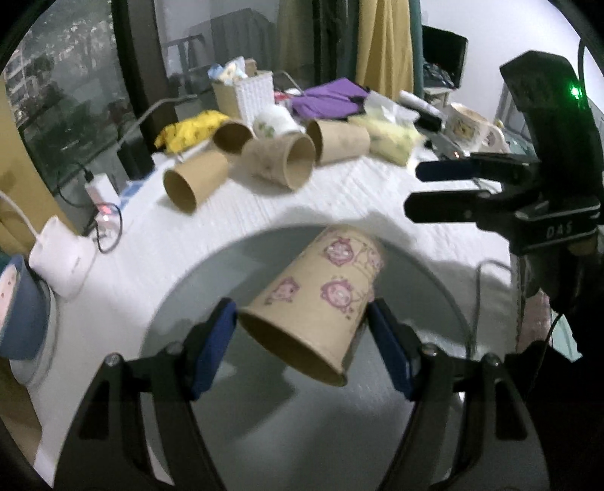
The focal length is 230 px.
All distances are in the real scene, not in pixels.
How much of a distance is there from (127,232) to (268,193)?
0.723 feet

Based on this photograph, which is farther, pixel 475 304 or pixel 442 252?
pixel 442 252

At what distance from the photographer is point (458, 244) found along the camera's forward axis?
0.232 m

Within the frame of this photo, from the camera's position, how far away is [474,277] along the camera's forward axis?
0.203 meters

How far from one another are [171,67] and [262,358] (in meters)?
0.588

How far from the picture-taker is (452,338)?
0.542 ft

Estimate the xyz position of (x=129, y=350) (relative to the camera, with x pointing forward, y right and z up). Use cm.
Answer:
(16.7, -17.1, -10.6)

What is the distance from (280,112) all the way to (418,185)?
0.797 feet

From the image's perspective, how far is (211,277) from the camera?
8.63 inches

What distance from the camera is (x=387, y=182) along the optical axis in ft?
0.997

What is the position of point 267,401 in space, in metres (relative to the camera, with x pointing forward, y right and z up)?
(0.146, -0.025, -0.119)

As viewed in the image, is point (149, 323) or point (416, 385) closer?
point (416, 385)

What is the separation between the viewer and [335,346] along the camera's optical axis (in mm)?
90

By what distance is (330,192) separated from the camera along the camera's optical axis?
0.294 m

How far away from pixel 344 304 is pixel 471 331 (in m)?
0.168

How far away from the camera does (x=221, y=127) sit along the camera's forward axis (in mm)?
316

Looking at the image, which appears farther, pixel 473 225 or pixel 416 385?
pixel 473 225

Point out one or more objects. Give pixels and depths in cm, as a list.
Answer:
- grey mat (415, 271): 21.3 cm
- paper cup (321, 302): 9.9 cm
